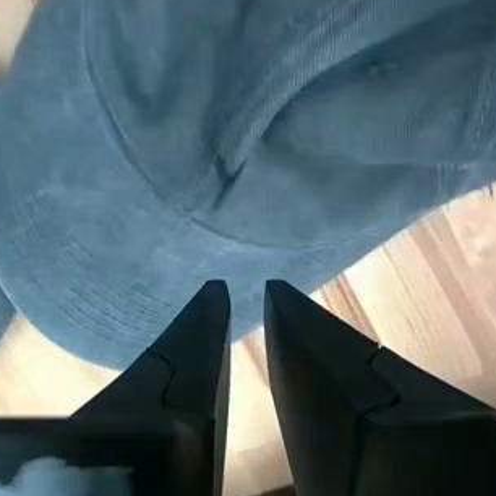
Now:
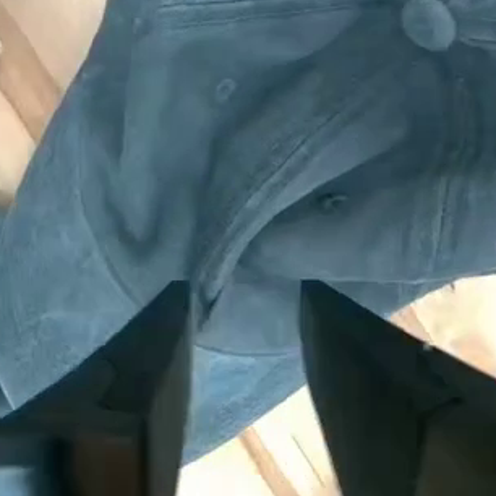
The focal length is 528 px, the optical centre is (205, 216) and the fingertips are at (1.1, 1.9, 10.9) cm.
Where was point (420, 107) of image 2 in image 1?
out of view
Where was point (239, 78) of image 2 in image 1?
out of view
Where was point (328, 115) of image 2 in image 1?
out of view
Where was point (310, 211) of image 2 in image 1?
[352, 78]
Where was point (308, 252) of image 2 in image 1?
[346, 126]
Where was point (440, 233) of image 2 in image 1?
out of view
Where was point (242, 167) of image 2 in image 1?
[278, 19]
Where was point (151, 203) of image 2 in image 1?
[169, 59]
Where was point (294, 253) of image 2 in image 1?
[329, 127]
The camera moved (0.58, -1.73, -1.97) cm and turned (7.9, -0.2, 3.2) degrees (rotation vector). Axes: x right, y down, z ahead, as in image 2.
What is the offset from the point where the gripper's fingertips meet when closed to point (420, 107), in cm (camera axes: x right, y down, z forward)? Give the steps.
In image 1: out of view, so can't triangulate
Estimated depth: about 16.0 cm
Right of the camera = (x - centre x) * depth / focal length = (420 - 205) * 16.0 / 528 = 6.5 cm
Down from the camera = (y - centre y) * depth / focal length = (107 - 216) * 16.0 / 528 = -3.3 cm
Offset = (right, down, depth) - fingertips = (6.5, -3.3, 16.0) - (1.1, 1.9, 10.9) = (5.4, -5.2, 5.1) cm
If I closed now, would that point be between the fingertips? no
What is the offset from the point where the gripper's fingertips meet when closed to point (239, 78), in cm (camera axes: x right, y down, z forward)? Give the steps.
In image 1: out of view, so can't triangulate
Estimated depth: about 16.0 cm
Right of the camera = (x - centre x) * depth / focal length = (239 - 205) * 16.0 / 528 = 1.0 cm
Down from the camera = (y - centre y) * depth / focal length = (78 - 216) * 16.0 / 528 = -4.2 cm
Offset = (right, down, depth) - fingertips = (1.0, -4.2, 16.0) - (1.1, 1.9, 10.9) = (-0.1, -6.1, 5.1) cm
If I closed now, would that point be between the fingertips? no
